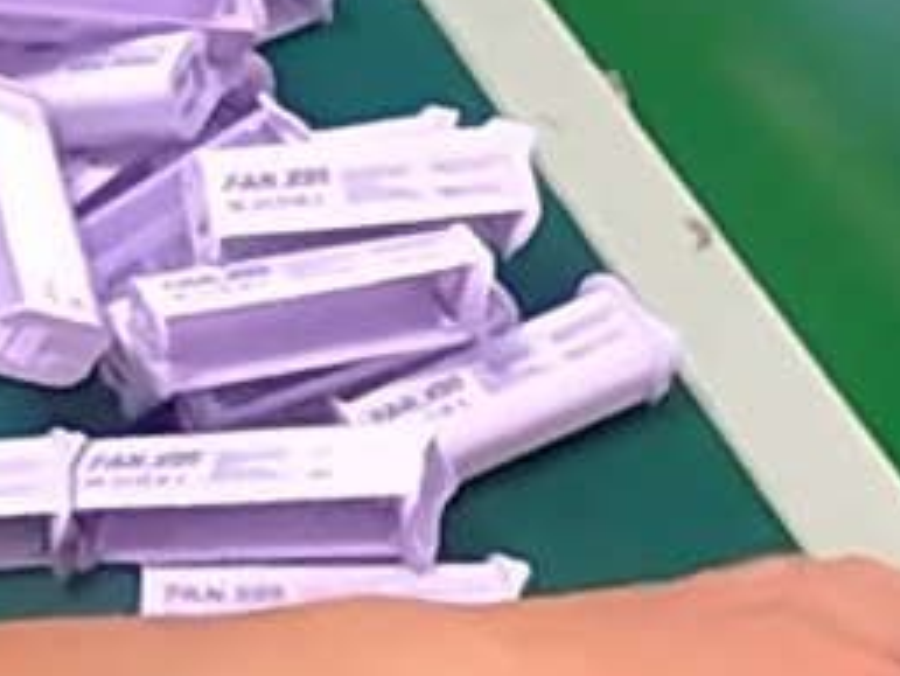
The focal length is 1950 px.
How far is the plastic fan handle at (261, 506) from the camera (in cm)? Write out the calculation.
Edge pixels: (72, 499), (450, 496)
Real size ≈ 10.3 cm
Size in pixels = √((450 - 72)² + (499 - 496)²) = 378 px
Distance = focal length × real size / size in pixels = 1950 × 10.3 / 378 = 53.1 cm
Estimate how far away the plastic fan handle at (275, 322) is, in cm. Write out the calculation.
Edge pixels: (105, 356), (495, 267)
Real size ≈ 11.3 cm
Size in pixels = √((495 - 105)² + (356 - 267)²) = 400 px
Distance = focal length × real size / size in pixels = 1950 × 11.3 / 400 = 55.1 cm
